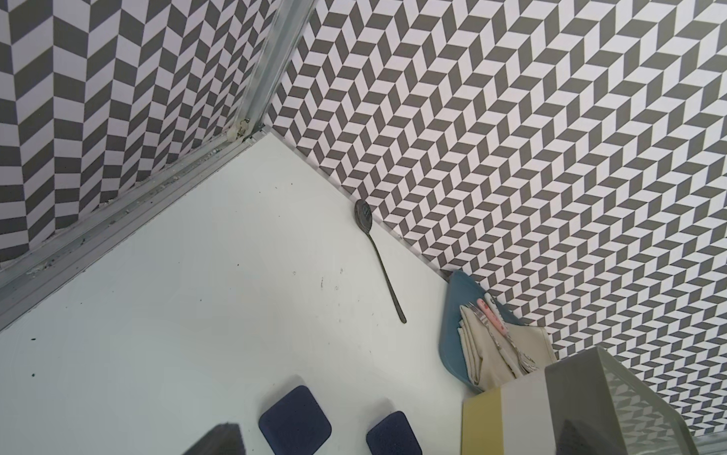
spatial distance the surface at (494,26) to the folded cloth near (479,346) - 441 millimetres
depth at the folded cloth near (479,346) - 543 millimetres
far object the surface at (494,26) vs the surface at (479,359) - the surface at (479,359)
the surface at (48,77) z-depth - 236 millimetres
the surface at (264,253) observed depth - 444 millimetres
